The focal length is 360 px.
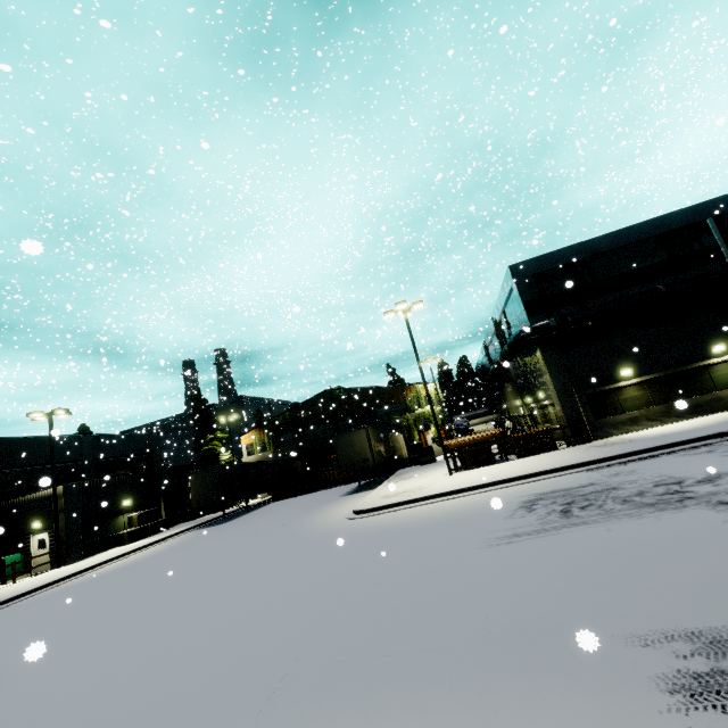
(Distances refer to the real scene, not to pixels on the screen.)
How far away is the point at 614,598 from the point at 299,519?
16.9 m

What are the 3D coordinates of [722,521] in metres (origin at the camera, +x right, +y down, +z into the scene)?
(6.60, 2.90, 6.69)

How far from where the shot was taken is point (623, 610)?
483 centimetres

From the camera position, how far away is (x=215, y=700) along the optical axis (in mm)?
5148

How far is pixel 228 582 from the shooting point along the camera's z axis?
1089 cm

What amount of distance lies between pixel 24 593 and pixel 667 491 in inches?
1011

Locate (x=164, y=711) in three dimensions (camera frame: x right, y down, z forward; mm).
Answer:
(-2841, 4945, 5180)

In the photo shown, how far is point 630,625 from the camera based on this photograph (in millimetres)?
4508

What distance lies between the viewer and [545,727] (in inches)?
133

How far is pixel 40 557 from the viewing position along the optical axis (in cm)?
2375

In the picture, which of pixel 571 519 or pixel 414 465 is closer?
pixel 571 519

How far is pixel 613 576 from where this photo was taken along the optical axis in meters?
5.76

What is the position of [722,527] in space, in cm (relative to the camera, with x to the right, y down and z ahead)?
(639, 291, 648)

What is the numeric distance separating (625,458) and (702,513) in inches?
283

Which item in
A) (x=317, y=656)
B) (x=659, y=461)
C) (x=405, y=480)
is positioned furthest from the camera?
(x=405, y=480)

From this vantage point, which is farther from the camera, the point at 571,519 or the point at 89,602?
the point at 89,602

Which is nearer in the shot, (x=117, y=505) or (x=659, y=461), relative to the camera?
(x=659, y=461)

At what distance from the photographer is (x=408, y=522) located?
12688mm

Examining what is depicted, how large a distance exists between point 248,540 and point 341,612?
38.8ft

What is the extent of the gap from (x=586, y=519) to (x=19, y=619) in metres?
18.9

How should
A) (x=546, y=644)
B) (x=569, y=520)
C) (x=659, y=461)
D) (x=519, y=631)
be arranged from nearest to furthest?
(x=546, y=644), (x=519, y=631), (x=569, y=520), (x=659, y=461)

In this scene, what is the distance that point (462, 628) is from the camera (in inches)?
211

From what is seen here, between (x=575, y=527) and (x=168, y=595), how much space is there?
460 inches
